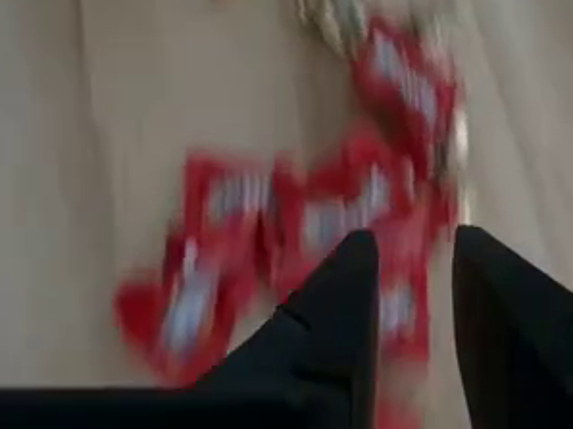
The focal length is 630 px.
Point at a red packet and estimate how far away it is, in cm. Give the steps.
Position in the image: (177, 308)
Endpoints: (143, 352), (248, 242)
Size in the image = √((248 - 143)² + (352 - 242)²) = 152 px
Physical size ≈ 7.1 cm
Distance = focal length × physical size / size in the image = 630 × 7.1 / 152 = 29.4 cm
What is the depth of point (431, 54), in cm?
40.1
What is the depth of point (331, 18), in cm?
39.7
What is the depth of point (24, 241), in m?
0.303
